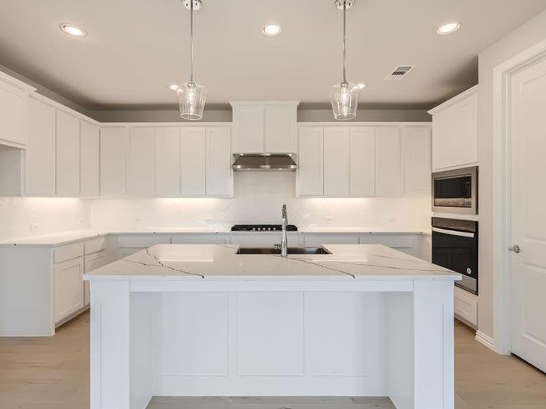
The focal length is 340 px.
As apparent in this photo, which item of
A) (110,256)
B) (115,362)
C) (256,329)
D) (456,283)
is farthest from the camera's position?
(110,256)

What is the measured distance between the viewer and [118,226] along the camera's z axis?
4963 mm

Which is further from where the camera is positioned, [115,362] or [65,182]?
[65,182]

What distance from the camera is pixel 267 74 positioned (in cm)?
355

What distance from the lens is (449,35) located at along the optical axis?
9.09 ft

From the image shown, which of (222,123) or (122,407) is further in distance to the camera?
(222,123)

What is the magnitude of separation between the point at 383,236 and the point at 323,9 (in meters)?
2.93

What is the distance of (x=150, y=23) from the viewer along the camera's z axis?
8.31ft

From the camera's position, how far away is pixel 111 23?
2542 millimetres

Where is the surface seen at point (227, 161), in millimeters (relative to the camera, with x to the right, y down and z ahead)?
(-640, -595, 4635)

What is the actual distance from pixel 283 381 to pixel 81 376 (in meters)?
1.54

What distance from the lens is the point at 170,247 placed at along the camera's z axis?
9.02 feet

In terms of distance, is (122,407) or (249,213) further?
(249,213)

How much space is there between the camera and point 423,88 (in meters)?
4.06

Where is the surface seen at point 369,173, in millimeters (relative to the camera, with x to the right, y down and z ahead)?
(1325, -431, 4643)

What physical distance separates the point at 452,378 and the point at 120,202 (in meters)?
4.61

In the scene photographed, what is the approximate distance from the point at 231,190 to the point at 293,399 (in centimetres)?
295

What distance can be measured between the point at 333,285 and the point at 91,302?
1290 millimetres

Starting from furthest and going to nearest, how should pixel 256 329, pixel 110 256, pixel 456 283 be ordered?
pixel 110 256
pixel 456 283
pixel 256 329

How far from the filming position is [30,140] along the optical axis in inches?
129

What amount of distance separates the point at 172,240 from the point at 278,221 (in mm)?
1492

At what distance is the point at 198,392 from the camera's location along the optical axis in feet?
7.27

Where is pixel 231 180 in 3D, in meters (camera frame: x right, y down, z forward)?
(-0.58, -0.33, 4.63)
